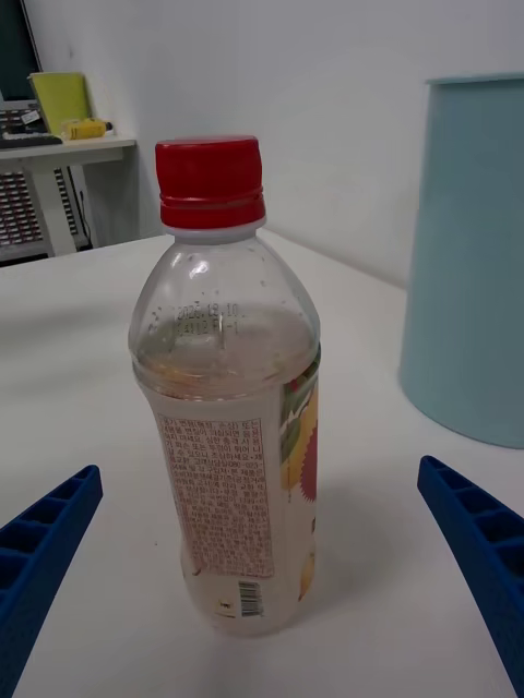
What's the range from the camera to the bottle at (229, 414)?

0.132 metres

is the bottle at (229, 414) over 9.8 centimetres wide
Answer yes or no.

no

